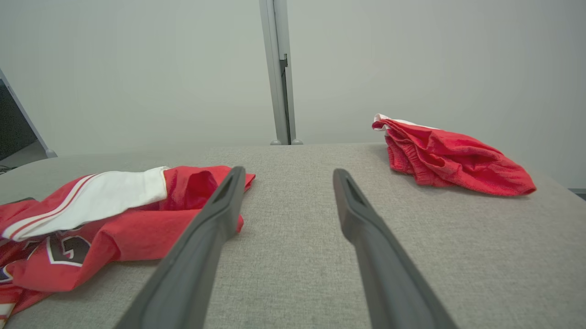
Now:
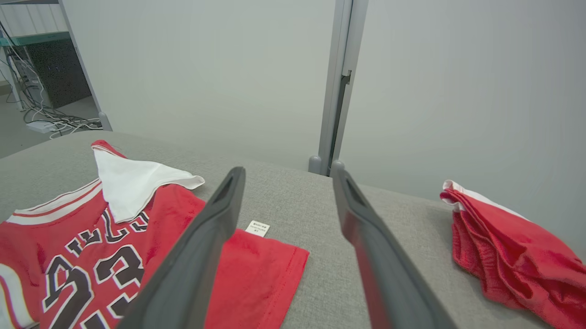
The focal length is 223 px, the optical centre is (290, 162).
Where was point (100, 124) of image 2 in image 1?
hidden
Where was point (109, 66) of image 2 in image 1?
[48, 99]
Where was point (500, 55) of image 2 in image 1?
[402, 16]
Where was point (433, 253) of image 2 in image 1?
[375, 169]
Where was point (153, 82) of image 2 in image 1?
[98, 104]
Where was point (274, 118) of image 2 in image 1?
[228, 113]
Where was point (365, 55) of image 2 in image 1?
[294, 38]
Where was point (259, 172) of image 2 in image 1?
[220, 151]
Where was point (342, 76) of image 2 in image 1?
[280, 61]
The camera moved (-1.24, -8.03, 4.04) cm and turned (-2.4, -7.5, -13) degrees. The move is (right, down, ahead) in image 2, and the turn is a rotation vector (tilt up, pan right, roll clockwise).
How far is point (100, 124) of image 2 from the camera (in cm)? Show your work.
In image 1: hidden, so can't triangulate
Depth by eye ≈ 131.9 cm
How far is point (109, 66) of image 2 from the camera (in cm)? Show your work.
In image 1: (48, 99)
Lens distortion: too large to triangulate
Depth by eye ≈ 79.4 cm
